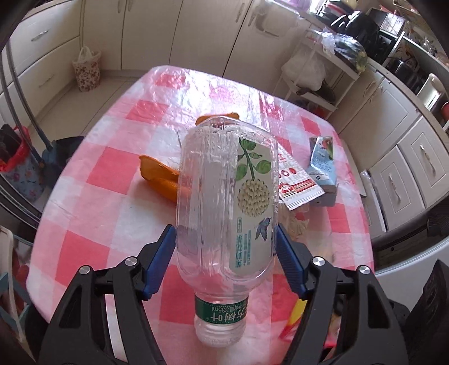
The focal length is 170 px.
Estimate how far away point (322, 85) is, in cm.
79.7
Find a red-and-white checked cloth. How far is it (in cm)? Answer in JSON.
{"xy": [102, 212], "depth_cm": 14.0}
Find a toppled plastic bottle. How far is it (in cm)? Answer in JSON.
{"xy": [226, 209], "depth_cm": 8.8}
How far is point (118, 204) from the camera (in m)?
0.151
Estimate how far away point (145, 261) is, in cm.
7.4
